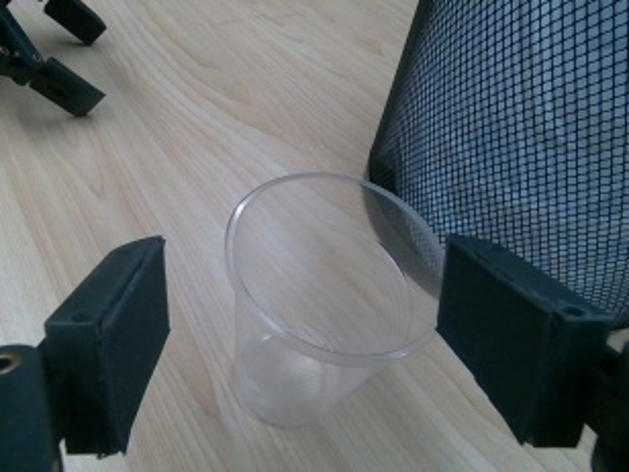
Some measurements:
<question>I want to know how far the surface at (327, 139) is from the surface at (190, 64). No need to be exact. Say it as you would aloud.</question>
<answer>Thirteen centimetres.</answer>
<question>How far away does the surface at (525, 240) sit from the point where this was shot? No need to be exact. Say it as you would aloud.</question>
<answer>Twenty-one centimetres.</answer>
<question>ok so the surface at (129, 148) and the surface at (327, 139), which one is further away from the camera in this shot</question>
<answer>The surface at (327, 139).</answer>
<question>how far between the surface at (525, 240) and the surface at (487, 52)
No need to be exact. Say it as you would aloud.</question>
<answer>Eight centimetres.</answer>
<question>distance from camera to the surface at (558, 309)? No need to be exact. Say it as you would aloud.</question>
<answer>Seven centimetres.</answer>
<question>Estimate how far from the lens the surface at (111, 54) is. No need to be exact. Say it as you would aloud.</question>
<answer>Thirty-three centimetres.</answer>
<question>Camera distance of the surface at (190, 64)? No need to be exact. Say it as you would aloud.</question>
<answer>Thirty-five centimetres.</answer>
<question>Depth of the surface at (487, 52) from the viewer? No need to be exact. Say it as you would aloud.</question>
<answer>Nineteen centimetres.</answer>
